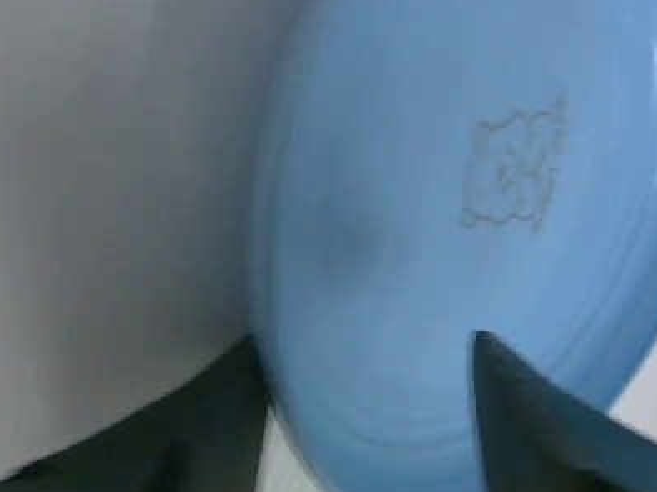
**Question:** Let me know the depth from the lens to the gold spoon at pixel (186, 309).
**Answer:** Not in frame.

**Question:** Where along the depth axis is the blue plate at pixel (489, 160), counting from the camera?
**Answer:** Around 16.8 centimetres.

